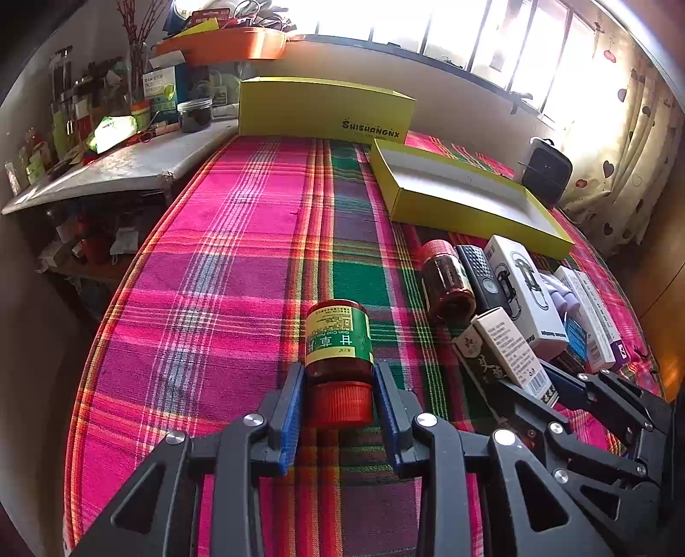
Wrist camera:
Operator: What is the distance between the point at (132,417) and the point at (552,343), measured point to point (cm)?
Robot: 26.1 centimeters
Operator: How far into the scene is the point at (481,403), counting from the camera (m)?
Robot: 0.133 meters
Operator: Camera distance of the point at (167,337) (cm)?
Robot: 12.7 centimeters
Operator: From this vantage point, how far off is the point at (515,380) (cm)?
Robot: 11.1 centimeters
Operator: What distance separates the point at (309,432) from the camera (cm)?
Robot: 11.3 centimeters
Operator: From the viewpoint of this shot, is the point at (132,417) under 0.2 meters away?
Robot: Yes
